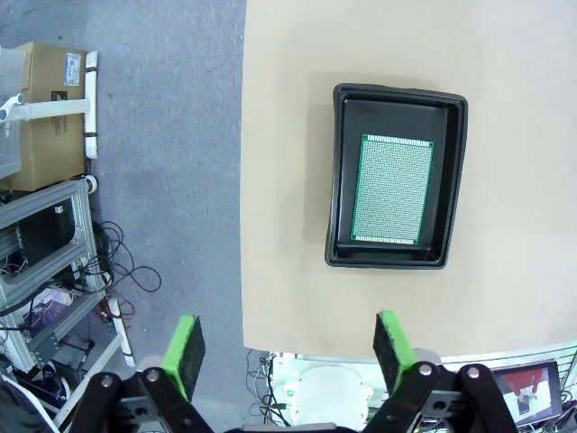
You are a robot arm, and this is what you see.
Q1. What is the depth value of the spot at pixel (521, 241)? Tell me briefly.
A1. In this image, the depth of the spot at pixel (521, 241) is roughly 35cm.

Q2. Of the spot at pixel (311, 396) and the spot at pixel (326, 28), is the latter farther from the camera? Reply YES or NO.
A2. NO

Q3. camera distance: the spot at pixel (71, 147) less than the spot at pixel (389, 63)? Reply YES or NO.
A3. NO

